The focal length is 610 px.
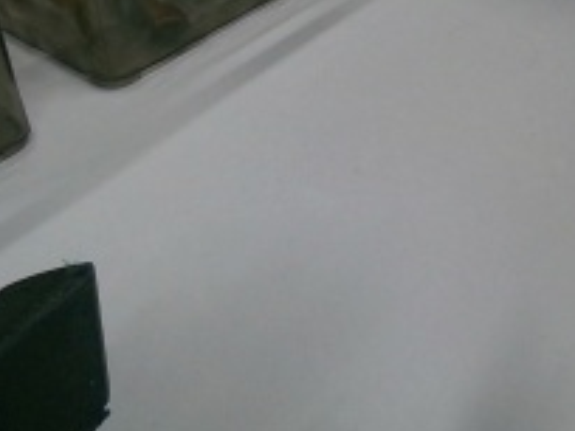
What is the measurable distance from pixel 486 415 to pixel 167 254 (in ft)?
0.314

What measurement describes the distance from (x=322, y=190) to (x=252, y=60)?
77 mm

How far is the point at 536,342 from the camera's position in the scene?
15.8 cm

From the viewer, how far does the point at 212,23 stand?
0.252 meters

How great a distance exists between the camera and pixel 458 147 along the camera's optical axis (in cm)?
21.5

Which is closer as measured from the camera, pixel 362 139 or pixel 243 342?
pixel 243 342

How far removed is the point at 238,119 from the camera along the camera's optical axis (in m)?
0.221

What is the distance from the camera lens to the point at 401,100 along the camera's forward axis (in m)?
0.233

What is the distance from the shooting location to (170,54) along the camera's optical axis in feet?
0.792

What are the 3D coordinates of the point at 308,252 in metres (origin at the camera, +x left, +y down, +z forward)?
(-0.007, 0.011, 0.178)

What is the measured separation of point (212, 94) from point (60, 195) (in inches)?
2.69

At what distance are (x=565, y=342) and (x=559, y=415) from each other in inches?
0.90

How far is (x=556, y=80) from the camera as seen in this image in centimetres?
25.0

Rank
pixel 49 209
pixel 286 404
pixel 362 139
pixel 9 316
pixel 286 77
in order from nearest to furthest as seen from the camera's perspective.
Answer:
pixel 9 316 → pixel 286 404 → pixel 49 209 → pixel 362 139 → pixel 286 77

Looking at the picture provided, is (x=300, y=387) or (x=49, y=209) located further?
(x=49, y=209)

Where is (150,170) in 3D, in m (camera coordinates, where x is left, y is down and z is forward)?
(0.043, -0.014, 0.201)

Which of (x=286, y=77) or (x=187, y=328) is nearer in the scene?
(x=187, y=328)

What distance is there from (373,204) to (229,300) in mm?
58

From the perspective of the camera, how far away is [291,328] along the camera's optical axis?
0.524 ft

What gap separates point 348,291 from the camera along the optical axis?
169mm

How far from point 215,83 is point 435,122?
0.083m

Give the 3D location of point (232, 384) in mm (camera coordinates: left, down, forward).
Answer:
(13, 41, 148)

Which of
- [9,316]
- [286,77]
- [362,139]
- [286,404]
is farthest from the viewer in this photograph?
[286,77]
